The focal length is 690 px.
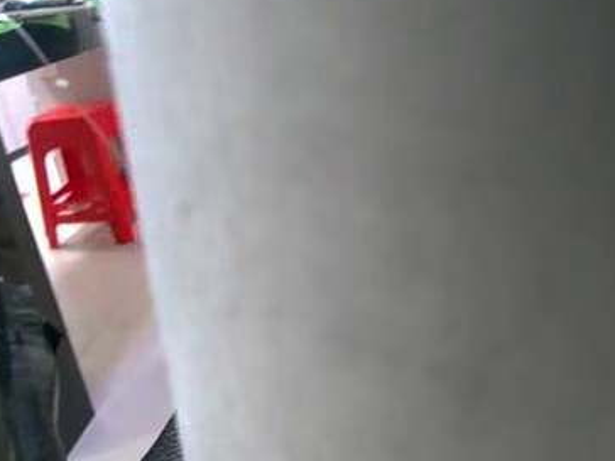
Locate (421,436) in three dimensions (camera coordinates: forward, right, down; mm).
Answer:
(49, 9, 15)

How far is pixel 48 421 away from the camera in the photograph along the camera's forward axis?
19.3 cm

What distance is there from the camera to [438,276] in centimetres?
4.5

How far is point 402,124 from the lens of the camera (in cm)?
4.3

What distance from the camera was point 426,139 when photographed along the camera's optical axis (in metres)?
0.043

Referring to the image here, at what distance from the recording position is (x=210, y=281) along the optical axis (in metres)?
0.053

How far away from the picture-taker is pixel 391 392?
0.048 metres

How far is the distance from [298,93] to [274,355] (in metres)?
0.020

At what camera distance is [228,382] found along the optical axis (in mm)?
55

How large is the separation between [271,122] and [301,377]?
1.9cm

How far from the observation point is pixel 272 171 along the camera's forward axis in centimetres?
4.7

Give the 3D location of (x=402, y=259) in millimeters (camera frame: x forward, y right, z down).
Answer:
(45, 7, 2)

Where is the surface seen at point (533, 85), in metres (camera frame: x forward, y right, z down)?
(0.041, 0.014, -0.009)

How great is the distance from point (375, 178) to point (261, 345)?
0.017 m

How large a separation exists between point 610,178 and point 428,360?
0.017 metres

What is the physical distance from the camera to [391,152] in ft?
0.142

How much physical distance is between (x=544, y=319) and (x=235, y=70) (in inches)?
1.07
